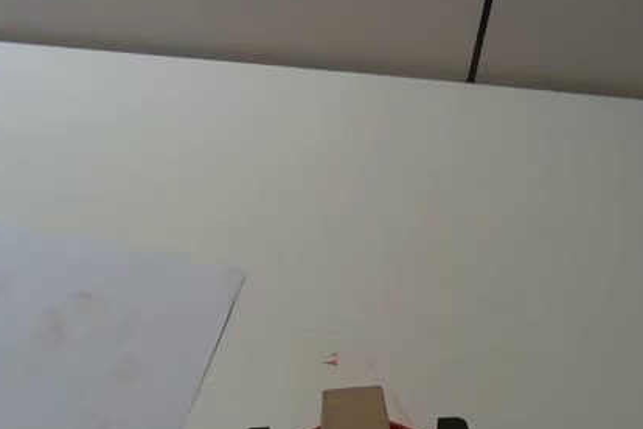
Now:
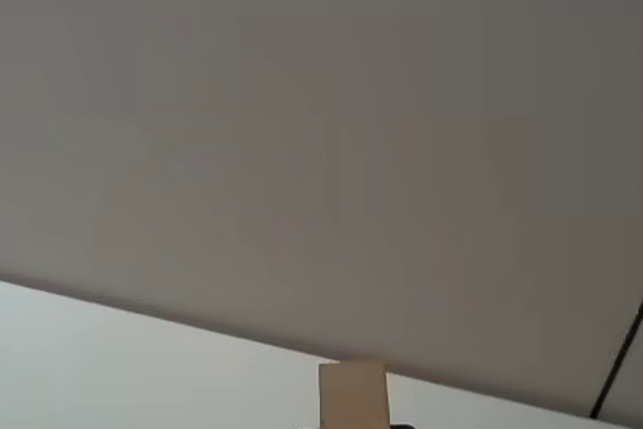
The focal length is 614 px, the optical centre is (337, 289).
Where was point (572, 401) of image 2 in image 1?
[449, 67]
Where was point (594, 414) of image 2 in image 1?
[471, 77]
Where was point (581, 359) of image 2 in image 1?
[452, 7]
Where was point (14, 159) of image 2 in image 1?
out of view
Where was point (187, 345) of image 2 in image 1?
[17, 59]
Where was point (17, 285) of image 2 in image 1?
out of view
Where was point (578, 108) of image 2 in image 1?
out of view
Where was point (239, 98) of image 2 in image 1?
out of view
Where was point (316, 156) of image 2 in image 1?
out of view
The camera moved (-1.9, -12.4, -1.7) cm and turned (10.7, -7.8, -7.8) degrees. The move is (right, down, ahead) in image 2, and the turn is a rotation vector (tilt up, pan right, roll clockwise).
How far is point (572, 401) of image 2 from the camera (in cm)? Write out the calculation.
Same point in image 1: (449, 67)
Lens distortion: small
Without the rotation = (449, 67) rotated by (-10.7, 7.8, 7.8) degrees = (552, 206)
Parallax in y = 206 − 401 = -195 px
Pixels from centre = 206 − 289 = -83 px
Depth = (focal length × move down − pixels from centre × move ahead) ÷ parallax = (614 × (-12.4) − (-83) × (-1.7)) ÷ (-195) = (-7613.6 − 141.1) ÷ (-195) = -7754.7 ÷ (-195) = 39.8 cm
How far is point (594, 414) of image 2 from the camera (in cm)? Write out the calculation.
Same point in image 1: (471, 77)
Lens distortion: small
Without the rotation = (471, 77) rotated by (-10.7, 7.8, 7.8) degrees = (574, 218)
Parallax in y = 218 − 414 = -196 px
Pixels from centre = 218 − 289 = -71 px
Depth = (focal length × move down − pixels from centre × move ahead) ÷ parallax = (614 × (-12.4) − (-71) × (-1.7)) ÷ (-196) = (-7613.6 − 120.7) ÷ (-196) = -7734.3 ÷ (-196) = 39.5 cm
